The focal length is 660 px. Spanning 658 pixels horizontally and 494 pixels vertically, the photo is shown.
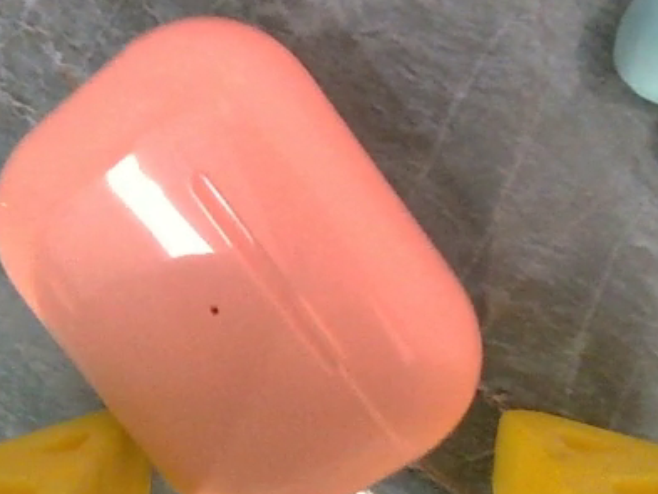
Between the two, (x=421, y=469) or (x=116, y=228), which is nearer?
(x=116, y=228)

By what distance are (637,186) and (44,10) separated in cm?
8.4

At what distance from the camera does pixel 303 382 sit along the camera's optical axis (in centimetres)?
7.6

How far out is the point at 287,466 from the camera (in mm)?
79

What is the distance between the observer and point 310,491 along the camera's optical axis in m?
0.080

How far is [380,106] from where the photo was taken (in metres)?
0.086

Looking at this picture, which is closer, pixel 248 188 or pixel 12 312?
pixel 248 188

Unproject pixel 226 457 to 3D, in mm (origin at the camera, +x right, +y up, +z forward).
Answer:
(-12, -25, 80)

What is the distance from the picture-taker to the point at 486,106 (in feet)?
0.278

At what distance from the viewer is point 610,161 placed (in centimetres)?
8.5

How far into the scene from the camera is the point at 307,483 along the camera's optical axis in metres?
0.080

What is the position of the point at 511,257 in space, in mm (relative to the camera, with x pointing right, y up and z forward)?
(25, -1, 89)

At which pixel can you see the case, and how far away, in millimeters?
(230, 265), 73 millimeters

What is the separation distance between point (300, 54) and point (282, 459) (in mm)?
51

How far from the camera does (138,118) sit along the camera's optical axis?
2.78 inches

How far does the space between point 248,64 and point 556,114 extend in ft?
0.134

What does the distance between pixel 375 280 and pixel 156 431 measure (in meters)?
0.032
